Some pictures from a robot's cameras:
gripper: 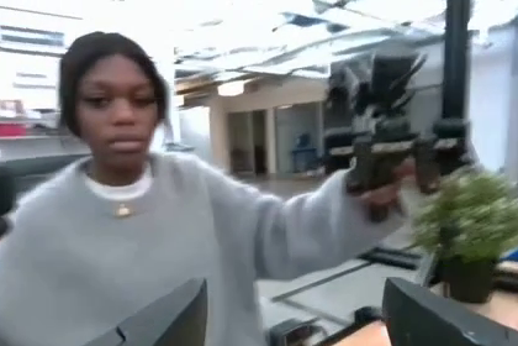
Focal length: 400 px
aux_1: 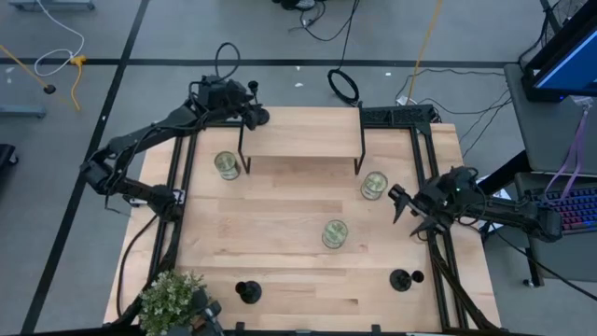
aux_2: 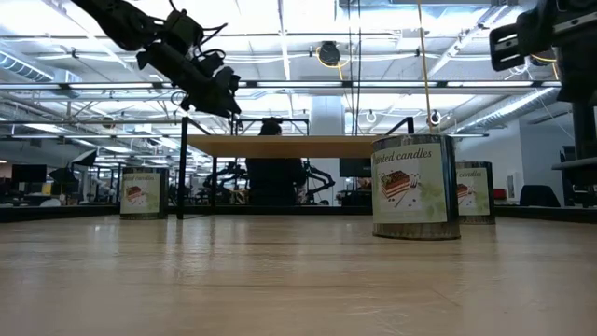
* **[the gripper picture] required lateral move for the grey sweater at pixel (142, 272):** left
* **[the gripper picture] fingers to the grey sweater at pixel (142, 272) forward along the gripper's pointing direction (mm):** 366
